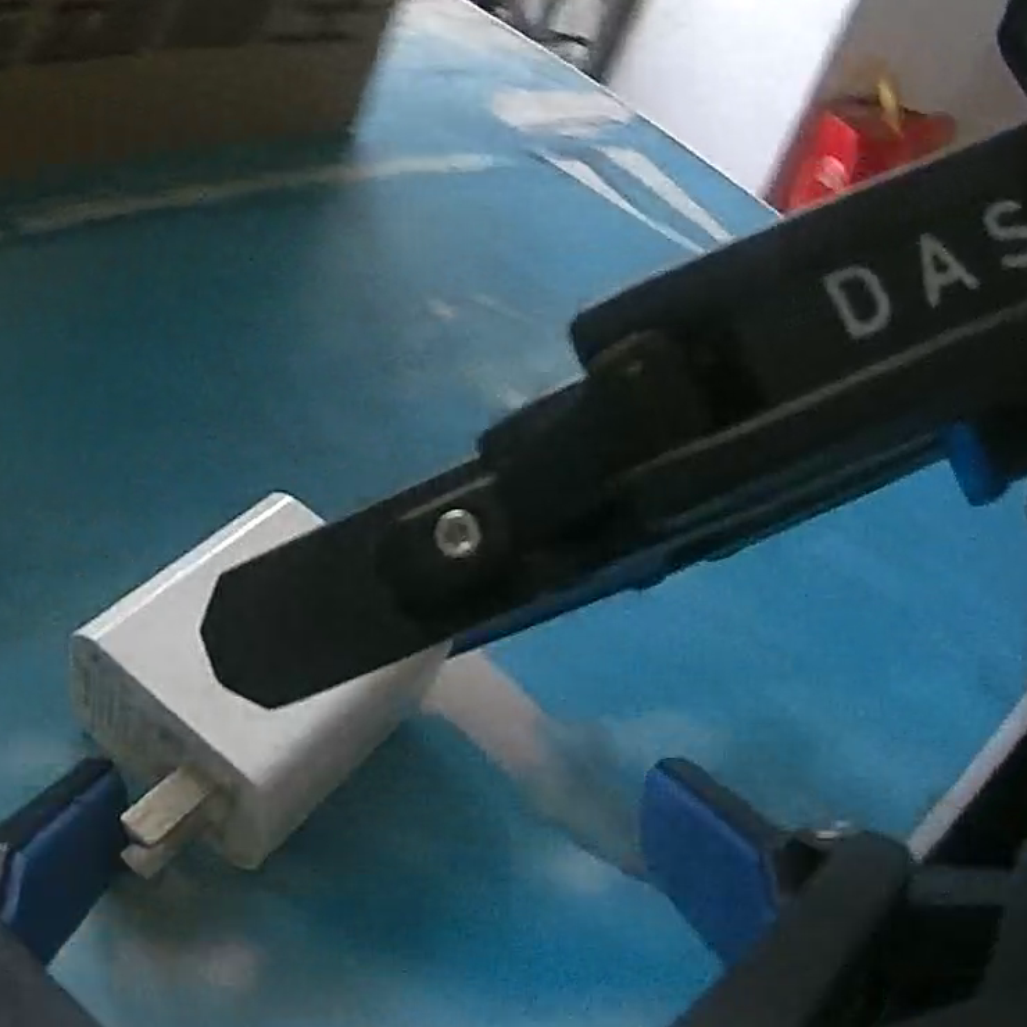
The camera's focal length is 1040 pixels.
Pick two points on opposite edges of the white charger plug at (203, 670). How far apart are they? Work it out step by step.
Physical size ≈ 4.4 cm
Edge pixels: (130, 594), (326, 796)
Size in pixels = √((326 - 130)² + (796 - 594)²) = 281 px
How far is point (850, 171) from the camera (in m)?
1.095
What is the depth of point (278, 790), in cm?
14.8
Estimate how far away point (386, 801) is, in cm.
18.1
